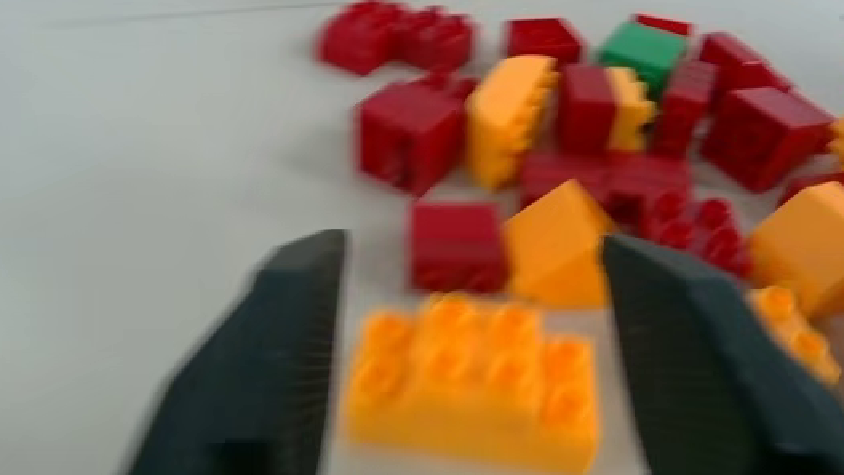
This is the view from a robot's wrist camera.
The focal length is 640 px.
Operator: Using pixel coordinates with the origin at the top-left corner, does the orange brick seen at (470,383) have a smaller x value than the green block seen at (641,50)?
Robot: yes
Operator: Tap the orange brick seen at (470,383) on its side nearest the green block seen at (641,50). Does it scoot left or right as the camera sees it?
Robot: left
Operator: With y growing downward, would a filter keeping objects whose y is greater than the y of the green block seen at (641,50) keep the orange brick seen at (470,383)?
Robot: yes
